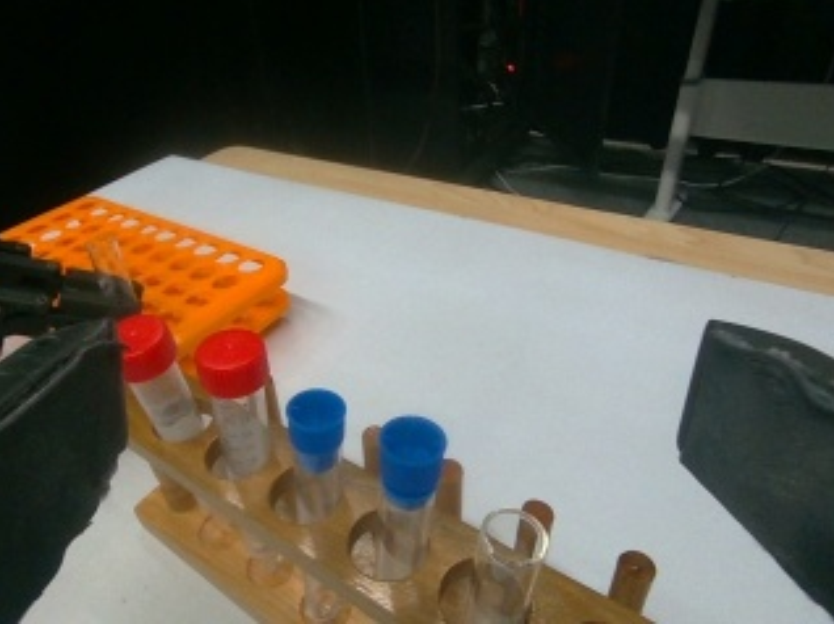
From the viewpoint of this photo, the blue-capped tube at [410, 439] is 14.1cm away.
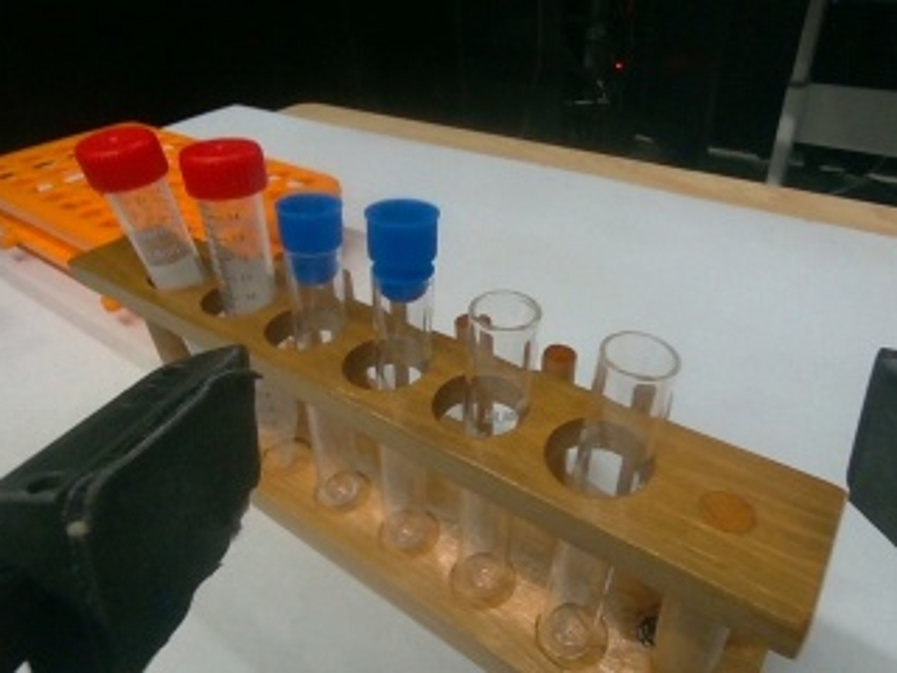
From the viewpoint of this photo, the blue cap at [402, 217] is 13.7cm away.
